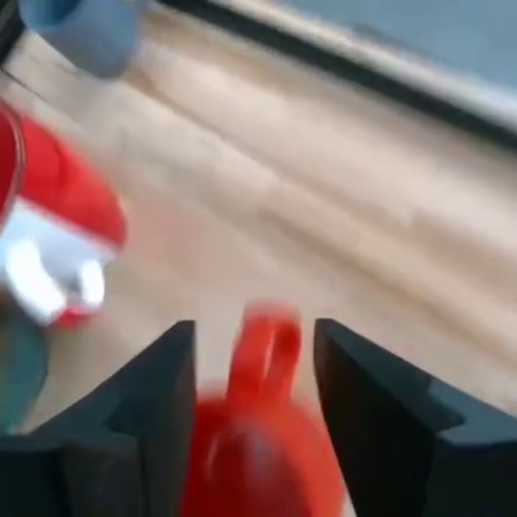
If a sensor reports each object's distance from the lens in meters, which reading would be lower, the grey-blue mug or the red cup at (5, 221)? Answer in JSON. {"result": "the red cup"}
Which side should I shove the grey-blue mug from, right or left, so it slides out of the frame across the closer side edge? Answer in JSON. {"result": "right"}
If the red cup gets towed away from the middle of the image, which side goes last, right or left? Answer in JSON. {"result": "right"}
